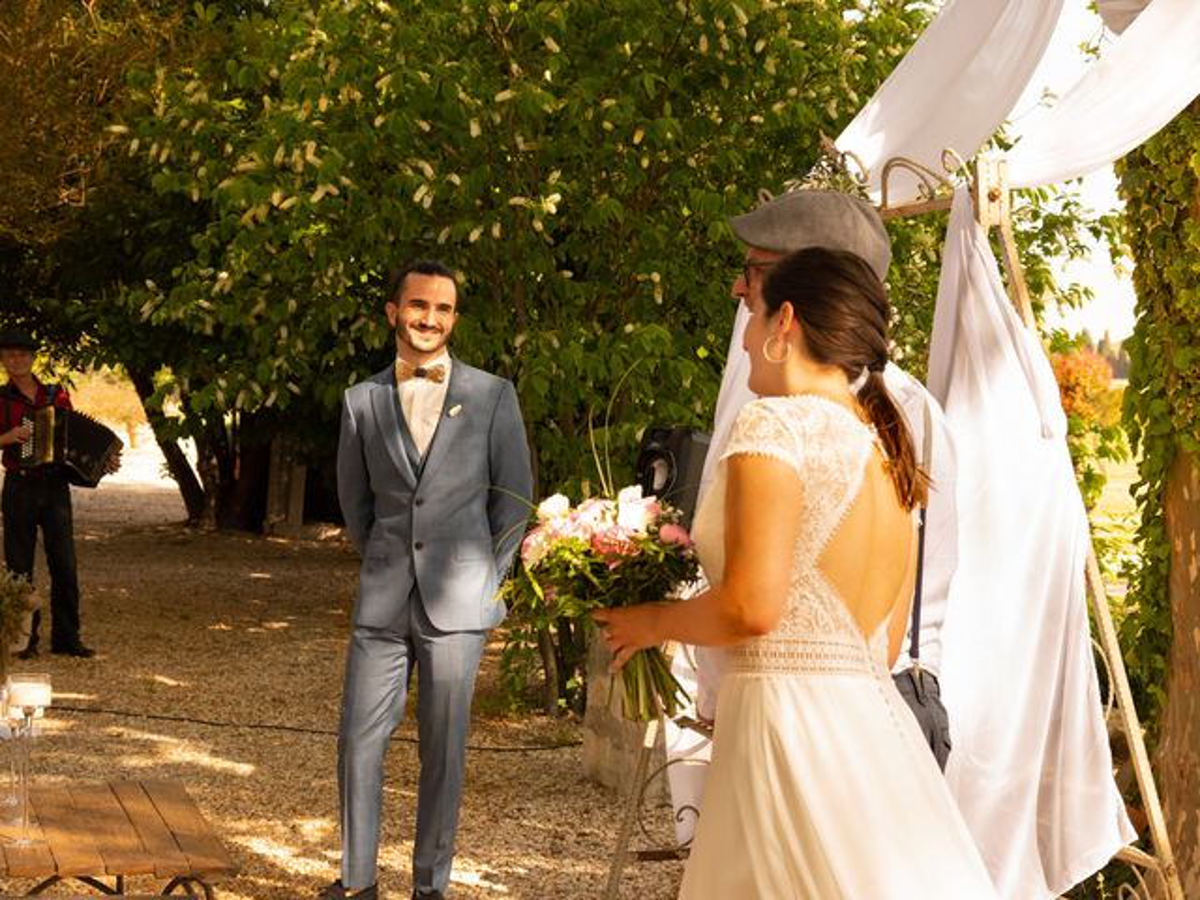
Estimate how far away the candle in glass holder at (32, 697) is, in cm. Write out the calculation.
Endpoints: (7, 695), (53, 695)
Actual size ≈ 12.3 cm
Size in pixels = 53 − 7 = 46 px
Focal length ≈ 1910 px
Depth = focal length × actual size ÷ size in pixels = 1910 × 12.3 ÷ 46 = 510.7 cm
